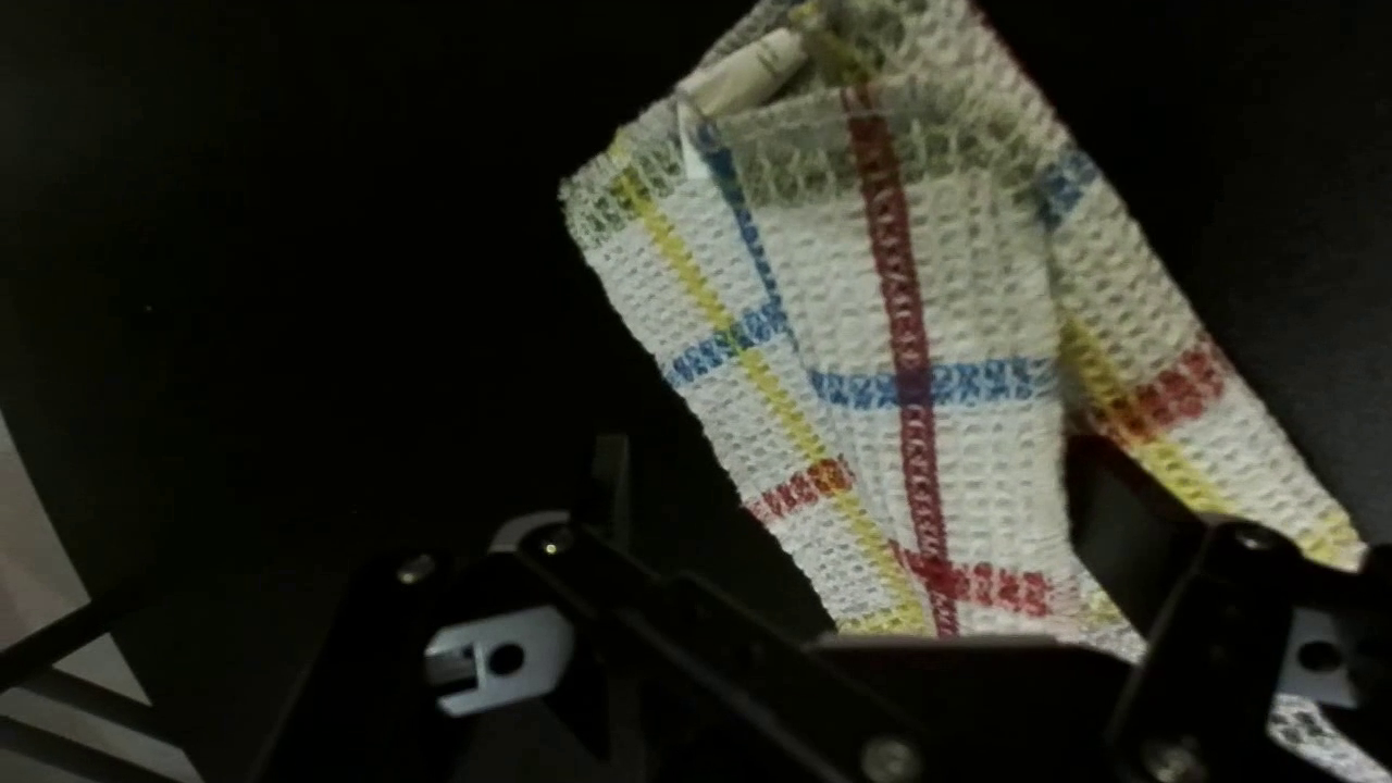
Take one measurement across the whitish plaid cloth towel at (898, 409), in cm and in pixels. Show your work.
Physical size: about 11.5 cm
Endpoints: (752, 514), (1142, 236)
Size in pixels = sqrt((1142 - 752)^2 + (514 - 236)^2) = 479 px
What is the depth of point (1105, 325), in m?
0.153
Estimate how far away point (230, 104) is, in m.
0.260
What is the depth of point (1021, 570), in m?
0.175
